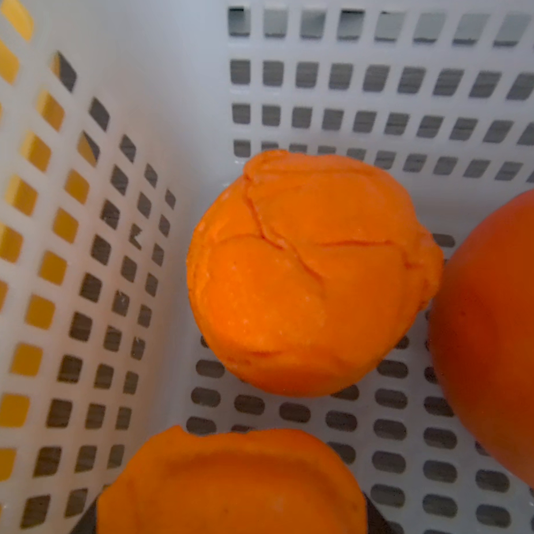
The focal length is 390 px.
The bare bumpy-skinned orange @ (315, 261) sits 3.4 inches from the camera.
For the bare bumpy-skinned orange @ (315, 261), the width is 2.1 inches.
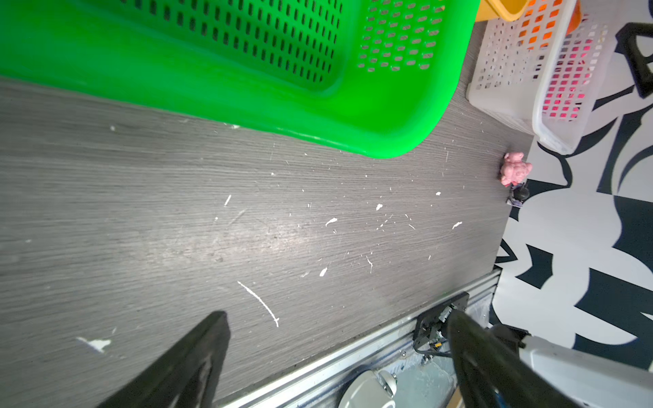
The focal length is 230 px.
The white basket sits 10.1 inches from the camera.
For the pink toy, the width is 2.4 inches.
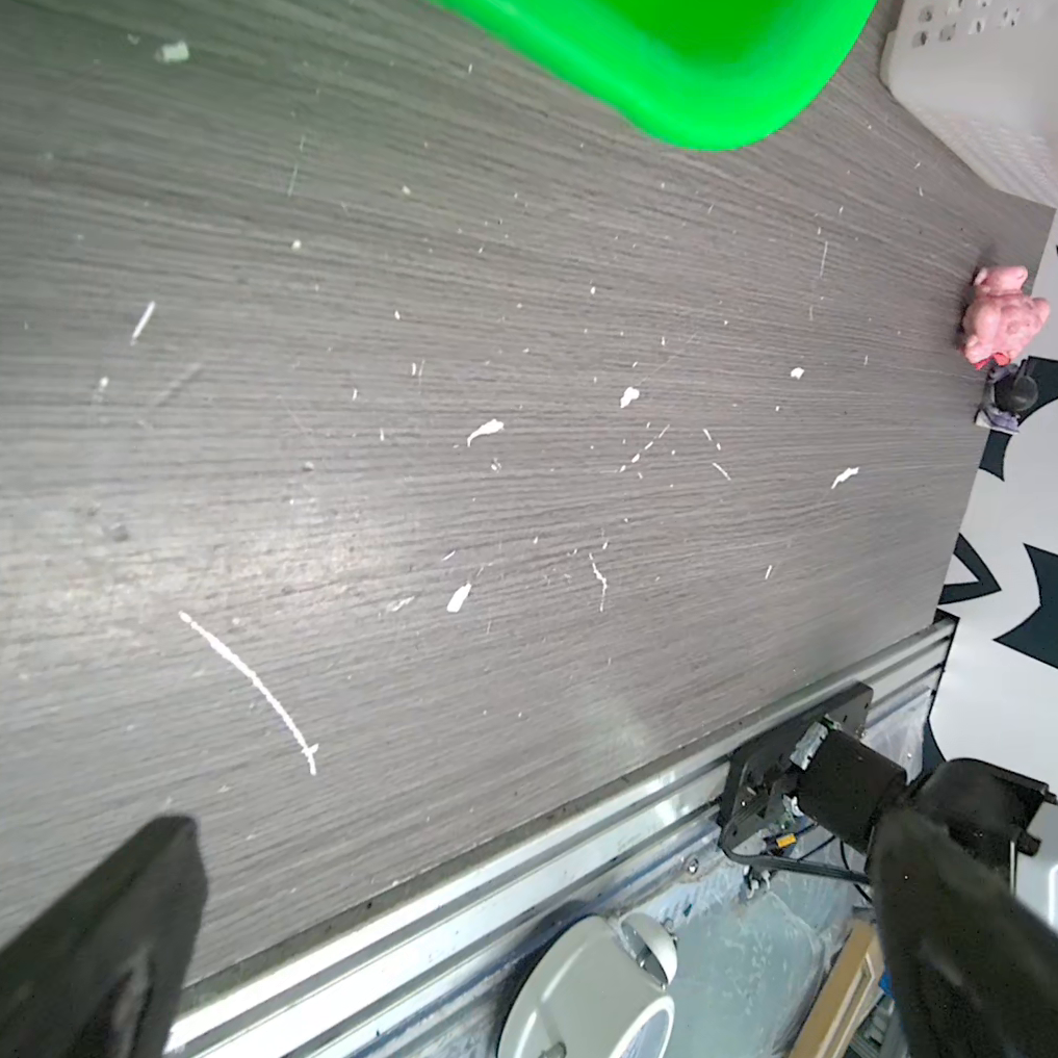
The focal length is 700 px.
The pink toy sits 19.4 inches from the camera.
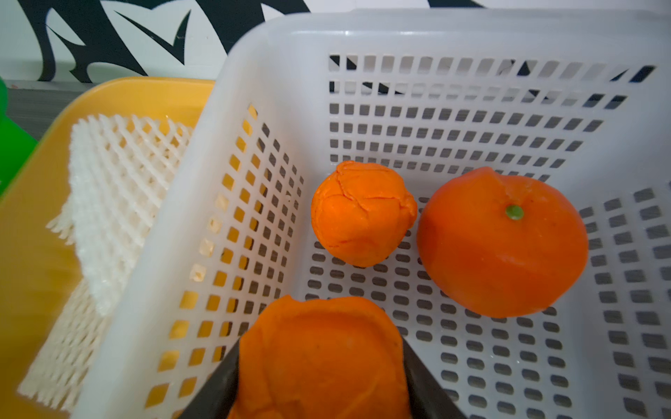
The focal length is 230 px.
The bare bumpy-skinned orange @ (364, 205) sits 5.2 inches from the camera.
